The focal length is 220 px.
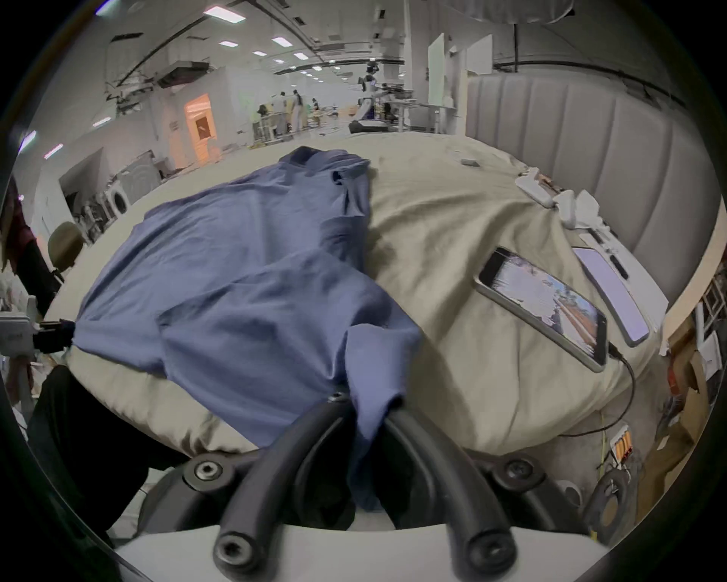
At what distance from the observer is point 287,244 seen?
0.213 metres

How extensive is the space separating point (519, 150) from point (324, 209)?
721 mm

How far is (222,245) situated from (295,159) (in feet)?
0.942

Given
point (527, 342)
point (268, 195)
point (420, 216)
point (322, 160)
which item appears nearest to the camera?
point (527, 342)

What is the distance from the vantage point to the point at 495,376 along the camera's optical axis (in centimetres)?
11.7

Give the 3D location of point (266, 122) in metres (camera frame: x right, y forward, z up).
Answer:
(-2.625, 4.229, 4.561)

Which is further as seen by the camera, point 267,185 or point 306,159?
point 306,159

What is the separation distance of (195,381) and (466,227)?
301 mm

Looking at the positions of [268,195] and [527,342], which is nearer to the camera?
[527,342]

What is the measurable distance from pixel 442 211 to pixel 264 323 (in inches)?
9.46

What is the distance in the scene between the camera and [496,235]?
0.717 feet

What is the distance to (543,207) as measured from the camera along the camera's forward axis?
0.955 feet

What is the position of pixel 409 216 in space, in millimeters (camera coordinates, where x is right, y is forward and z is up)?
(55, 246, 90)

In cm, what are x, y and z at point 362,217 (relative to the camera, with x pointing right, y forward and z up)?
(-0.2, 22.0, 7.8)

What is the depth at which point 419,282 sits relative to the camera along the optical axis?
0.567 feet

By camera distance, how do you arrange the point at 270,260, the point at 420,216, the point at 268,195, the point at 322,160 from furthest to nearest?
the point at 322,160 > the point at 268,195 > the point at 420,216 > the point at 270,260

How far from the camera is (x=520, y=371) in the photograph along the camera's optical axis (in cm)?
11.7

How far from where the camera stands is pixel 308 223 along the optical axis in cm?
23.4

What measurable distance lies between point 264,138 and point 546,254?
22.205 feet

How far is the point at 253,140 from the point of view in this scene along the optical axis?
495.5 cm

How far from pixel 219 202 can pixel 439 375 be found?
17.33 inches

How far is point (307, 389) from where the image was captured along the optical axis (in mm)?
113

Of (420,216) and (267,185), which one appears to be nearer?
(420,216)
